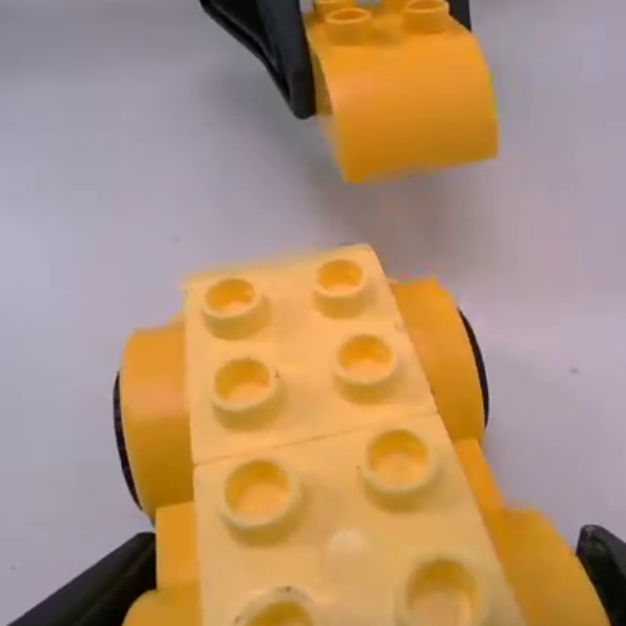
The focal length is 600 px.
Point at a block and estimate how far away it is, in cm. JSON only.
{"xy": [355, 585], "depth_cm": 6.1}
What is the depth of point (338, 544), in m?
0.064
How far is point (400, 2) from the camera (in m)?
0.129
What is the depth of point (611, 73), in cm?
22.1
